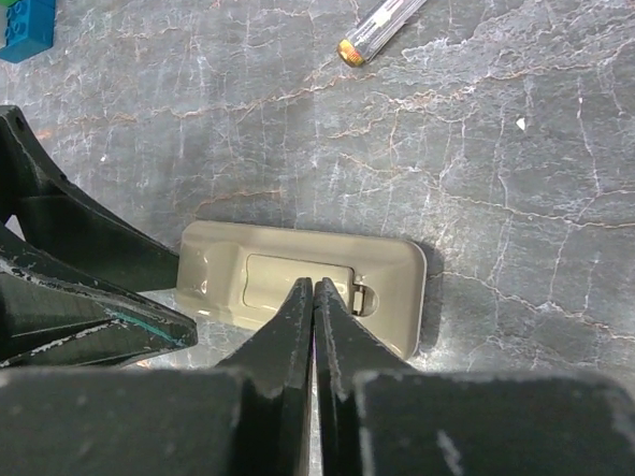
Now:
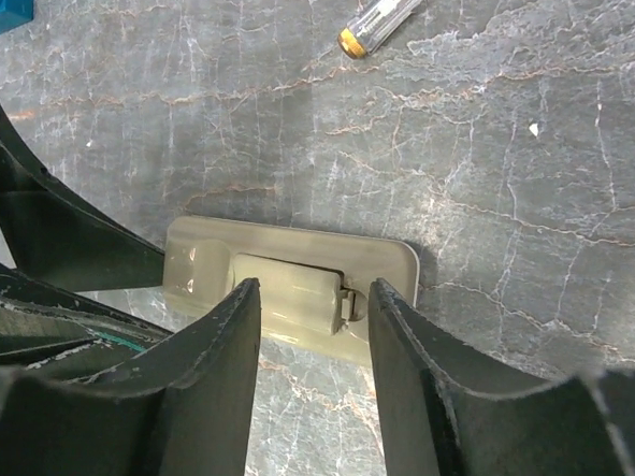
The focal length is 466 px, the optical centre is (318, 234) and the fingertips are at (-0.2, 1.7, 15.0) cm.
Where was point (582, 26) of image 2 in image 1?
[561, 28]
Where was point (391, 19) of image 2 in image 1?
[386, 29]
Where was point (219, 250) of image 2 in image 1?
[231, 252]
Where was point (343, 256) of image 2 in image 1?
[345, 248]
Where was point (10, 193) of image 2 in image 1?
[32, 198]
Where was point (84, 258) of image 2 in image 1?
[99, 261]
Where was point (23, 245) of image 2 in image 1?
[41, 247]
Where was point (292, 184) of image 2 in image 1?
[296, 186]
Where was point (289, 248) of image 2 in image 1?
[296, 247]
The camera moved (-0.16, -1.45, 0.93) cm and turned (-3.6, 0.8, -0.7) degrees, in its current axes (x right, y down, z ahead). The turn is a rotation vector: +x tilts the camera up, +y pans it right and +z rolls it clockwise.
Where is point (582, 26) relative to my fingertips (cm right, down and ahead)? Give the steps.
Same point in image 1: (561, 28)
Lens distortion: small
Without the rotation = (561, 28) rotated by (3.6, -0.8, 0.7) degrees = (563, -3)
Parallax in y = -3 − 26 = -29 px
Pixels from centre = -3 − 234 = -237 px
Depth = (focal length × move down − pixels from centre × move ahead) ÷ parallax = (466 × (-1.45) − (-237) × 0.93) ÷ (-29) = (-675.7 − (-220.41)) ÷ (-29) = -455.29 ÷ (-29) = 15.7 cm
Right of the camera = (x − centre x) × depth ÷ focal length = (582 − 318) × 15.7 ÷ 466 = 8.9 cm
Down from the camera = (y − centre y) × depth ÷ focal length = (26 − 234) × 15.7 ÷ 466 = -7.0 cm
Offset = (right, down, depth) − fingertips = (8.9, -7.0, 15.7) − (-0.2, 1.7, 15.0) = (9.1, -8.7, 0.7) cm
Between the fingers? no
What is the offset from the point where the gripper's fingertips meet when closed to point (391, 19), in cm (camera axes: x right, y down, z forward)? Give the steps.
Same point in image 1: (386, 29)
Lens distortion: small
Without the rotation = (386, 29) rotated by (3.6, -0.8, 0.7) degrees = (384, -6)
Parallax in y = -6 − 19 = -25 px
Pixels from centre = -6 − 234 = -240 px
Depth = (focal length × move down − pixels from centre × move ahead) ÷ parallax = (466 × (-1.45) − (-240) × 0.93) ÷ (-25) = (-675.7 − (-223.2)) ÷ (-25) = -452.5 ÷ (-25) = 18.1 cm
Right of the camera = (x − centre x) × depth ÷ focal length = (391 − 318) × 18.1 ÷ 466 = 2.8 cm
Down from the camera = (y − centre y) × depth ÷ focal length = (19 − 234) × 18.1 ÷ 466 = -8.4 cm
Offset = (right, down, depth) − fingertips = (2.8, -8.4, 18.1) − (-0.2, 1.7, 15.0) = (3.0, -10.1, 3.1) cm
Between the fingers? no
